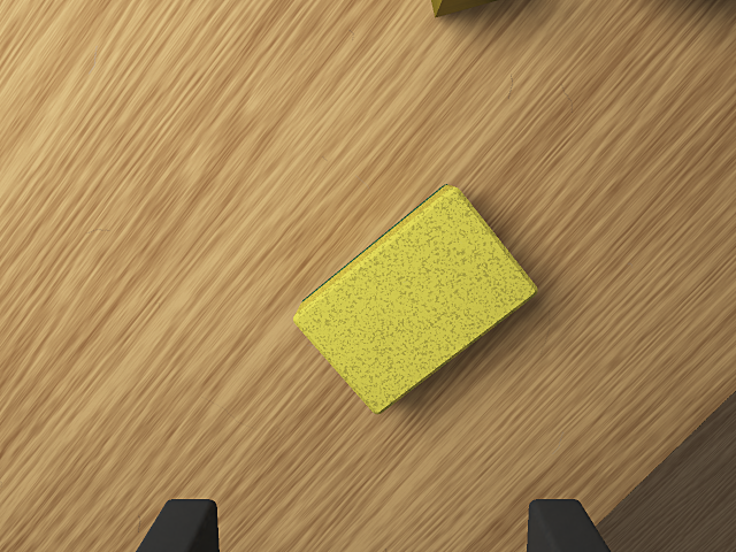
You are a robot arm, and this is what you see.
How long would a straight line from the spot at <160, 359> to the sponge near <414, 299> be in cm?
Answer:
14.5 cm.
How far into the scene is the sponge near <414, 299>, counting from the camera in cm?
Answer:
27.8 cm.
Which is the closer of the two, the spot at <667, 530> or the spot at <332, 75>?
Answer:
The spot at <332, 75>.
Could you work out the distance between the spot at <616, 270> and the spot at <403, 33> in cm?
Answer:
16.2 cm.
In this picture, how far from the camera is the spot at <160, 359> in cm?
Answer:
32.2 cm.
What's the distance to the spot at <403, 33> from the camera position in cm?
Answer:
28.7 cm.
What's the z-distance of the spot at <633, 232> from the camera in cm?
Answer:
30.4 cm.
